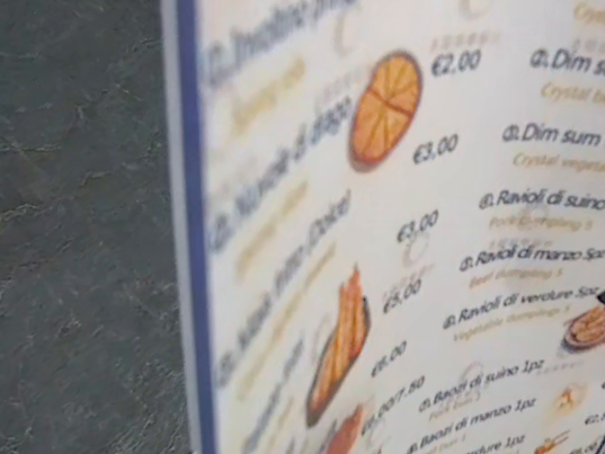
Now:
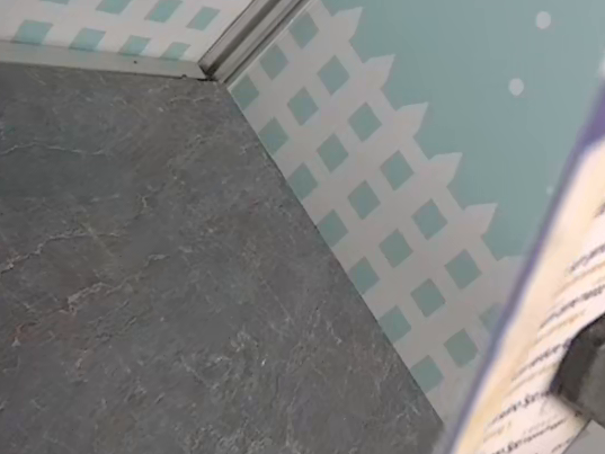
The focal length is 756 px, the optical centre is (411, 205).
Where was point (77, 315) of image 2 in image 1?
out of view
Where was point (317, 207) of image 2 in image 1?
hidden
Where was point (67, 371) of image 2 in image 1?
out of view
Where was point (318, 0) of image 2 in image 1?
out of view
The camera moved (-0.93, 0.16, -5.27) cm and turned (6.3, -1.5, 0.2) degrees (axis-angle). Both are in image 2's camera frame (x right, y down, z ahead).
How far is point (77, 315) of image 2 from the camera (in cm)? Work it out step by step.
Match in image 1: out of view, so can't triangulate
Estimated depth ≈ 47.6 cm
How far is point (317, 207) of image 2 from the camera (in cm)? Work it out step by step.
Match in image 1: hidden, so can't triangulate
Estimated depth ≈ 84.3 cm
